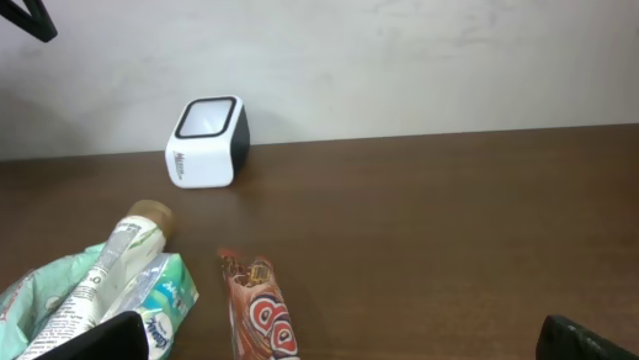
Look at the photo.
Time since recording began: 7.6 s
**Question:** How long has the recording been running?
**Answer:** The recording has been running for 7.6 seconds.

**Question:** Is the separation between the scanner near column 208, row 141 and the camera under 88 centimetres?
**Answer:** yep

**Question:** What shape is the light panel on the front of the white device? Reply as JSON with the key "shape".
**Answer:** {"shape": "rounded square"}

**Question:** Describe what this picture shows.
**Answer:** A few packaged items and a small white device sit on a dark brown table against a pale wall, with black gripper tips at the bottom edge.

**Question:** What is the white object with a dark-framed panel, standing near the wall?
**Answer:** A desktop barcode scanner

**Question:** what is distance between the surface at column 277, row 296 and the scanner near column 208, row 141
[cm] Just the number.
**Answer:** 27.9

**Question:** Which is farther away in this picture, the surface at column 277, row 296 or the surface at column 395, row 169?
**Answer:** surface at column 395, row 169

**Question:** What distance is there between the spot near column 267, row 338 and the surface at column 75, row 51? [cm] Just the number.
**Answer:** 57.5

